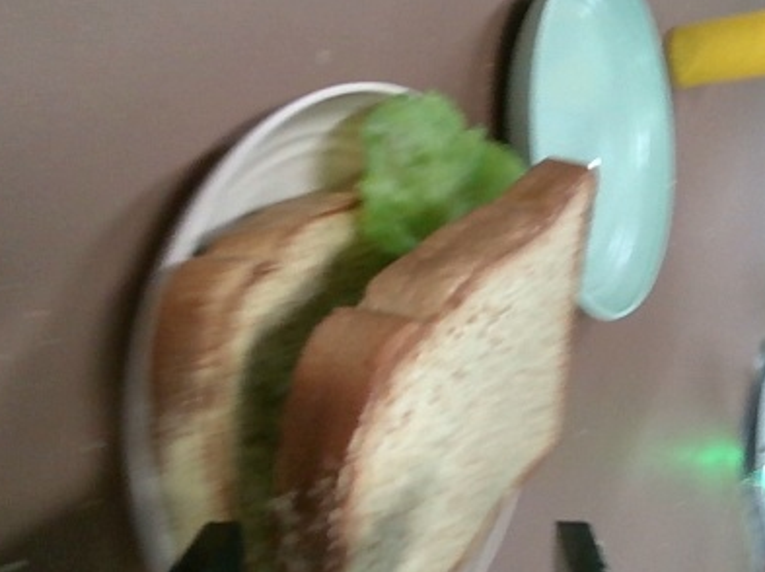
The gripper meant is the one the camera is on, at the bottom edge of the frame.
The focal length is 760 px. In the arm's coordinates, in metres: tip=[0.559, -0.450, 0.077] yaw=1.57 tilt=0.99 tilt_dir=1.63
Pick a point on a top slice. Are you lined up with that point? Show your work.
Top slice: at (440, 427)
Where the gripper would land if lowered vertically: (363, 544)
Error right in the image ≈ 0.028 m
Error up in the image ≈ 0.021 m
Image right, in the arm's axes = (cos(yaw), sin(yaw)) = (cos(1.57), sin(1.57)) = (0.001, 1.000)
Image up, in the arm's axes = (-sin(yaw), cos(yaw)) = (-1.000, 0.001)
Move = error right * image right + error up * image up = 0.028 * (0.001, 1.000) + 0.021 * (-1.000, 0.001) = (-0.021, 0.028) m
Goal = tip + move = (0.559, -0.450) + (-0.021, 0.028) = (0.538, -0.422) m
Distance to move = sqrt((-0.021)^2 + 0.028^2) = 0.035 m
Lined up (within 0.02 m)? 0.035 >= 0.02, so no
